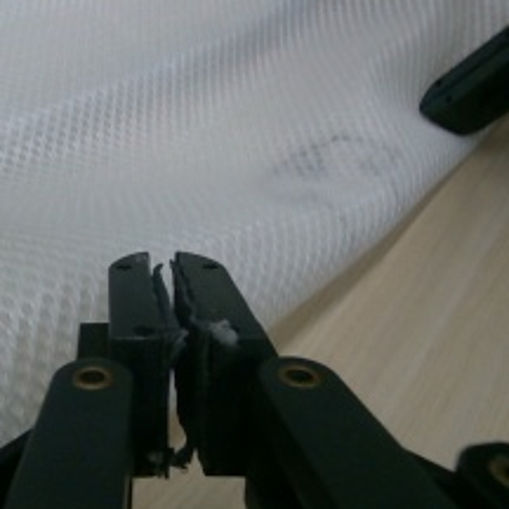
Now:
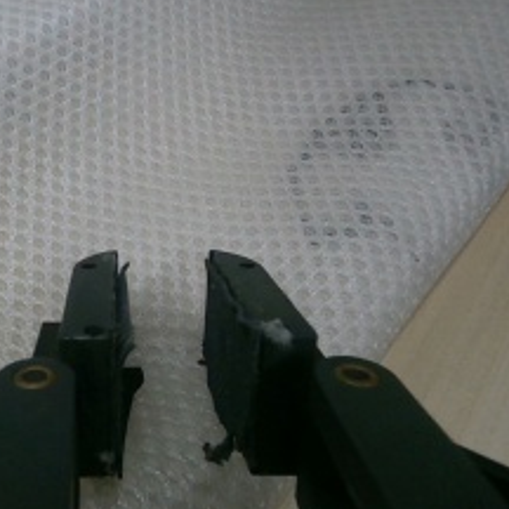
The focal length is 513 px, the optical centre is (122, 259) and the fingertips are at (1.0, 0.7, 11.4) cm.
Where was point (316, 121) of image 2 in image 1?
[277, 160]
